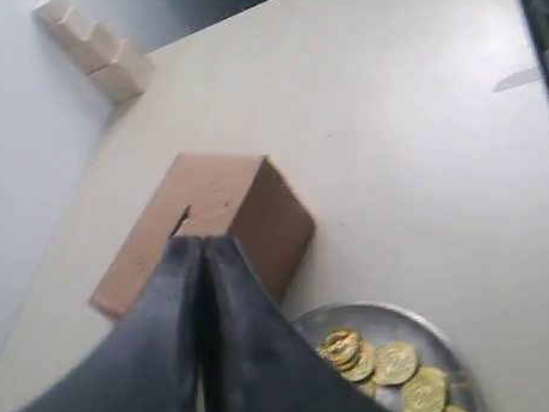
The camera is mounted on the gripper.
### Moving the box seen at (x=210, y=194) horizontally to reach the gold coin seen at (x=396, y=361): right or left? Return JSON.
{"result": "right"}

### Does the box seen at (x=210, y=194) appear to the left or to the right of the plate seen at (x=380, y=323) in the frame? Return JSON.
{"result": "left"}

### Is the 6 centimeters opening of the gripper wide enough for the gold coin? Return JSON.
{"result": true}

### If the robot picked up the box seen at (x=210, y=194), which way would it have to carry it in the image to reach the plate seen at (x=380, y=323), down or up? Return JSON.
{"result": "down"}

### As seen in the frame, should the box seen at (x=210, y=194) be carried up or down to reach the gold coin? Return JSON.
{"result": "down"}

